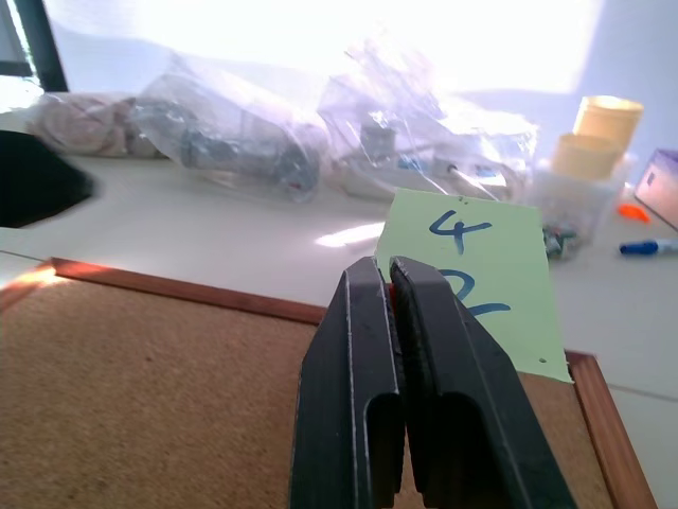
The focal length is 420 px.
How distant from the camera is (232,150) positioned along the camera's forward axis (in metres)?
0.464

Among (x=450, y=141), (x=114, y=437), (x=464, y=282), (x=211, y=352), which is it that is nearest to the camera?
(x=464, y=282)

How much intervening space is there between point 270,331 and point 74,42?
88.3 cm

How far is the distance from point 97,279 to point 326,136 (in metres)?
0.290

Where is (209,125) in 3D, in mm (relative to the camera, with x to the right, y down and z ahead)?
(-143, -144, 475)

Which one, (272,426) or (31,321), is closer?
(272,426)

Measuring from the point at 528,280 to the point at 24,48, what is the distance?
1.071m

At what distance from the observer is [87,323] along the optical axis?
0.261 meters

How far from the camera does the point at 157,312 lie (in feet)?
0.902

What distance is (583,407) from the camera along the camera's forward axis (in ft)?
0.752

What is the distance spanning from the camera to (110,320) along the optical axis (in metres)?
0.265

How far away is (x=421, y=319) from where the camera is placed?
68 millimetres

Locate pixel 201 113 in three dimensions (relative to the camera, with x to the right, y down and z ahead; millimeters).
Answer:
(-153, -160, 480)

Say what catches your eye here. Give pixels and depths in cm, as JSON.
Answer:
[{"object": "green note", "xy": [477, 278], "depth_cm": 12.6}]

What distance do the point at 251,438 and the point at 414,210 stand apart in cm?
13.3

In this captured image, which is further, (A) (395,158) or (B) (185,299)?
(A) (395,158)

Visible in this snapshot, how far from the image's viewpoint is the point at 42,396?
0.691 feet

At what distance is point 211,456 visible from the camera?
0.189 meters
